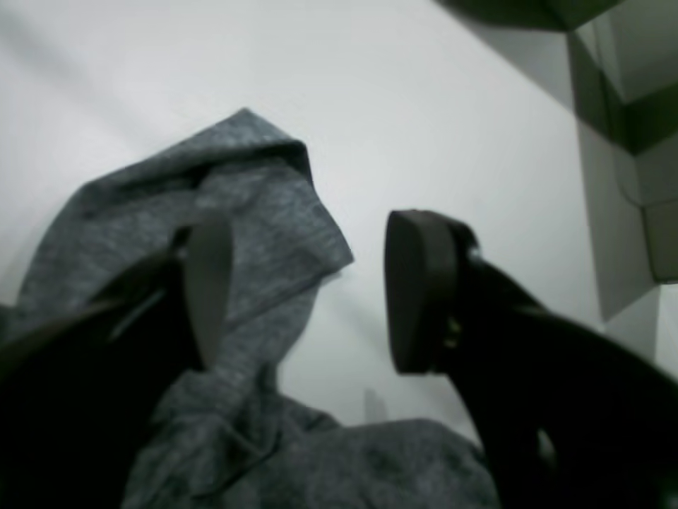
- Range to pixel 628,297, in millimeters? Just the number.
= 442
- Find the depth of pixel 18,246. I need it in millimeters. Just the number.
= 139
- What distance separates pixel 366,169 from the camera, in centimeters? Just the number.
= 25.3
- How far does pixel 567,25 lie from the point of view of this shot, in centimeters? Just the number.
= 49.2
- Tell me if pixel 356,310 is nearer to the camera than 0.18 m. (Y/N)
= N
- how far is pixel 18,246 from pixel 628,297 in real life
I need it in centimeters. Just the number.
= 53.8
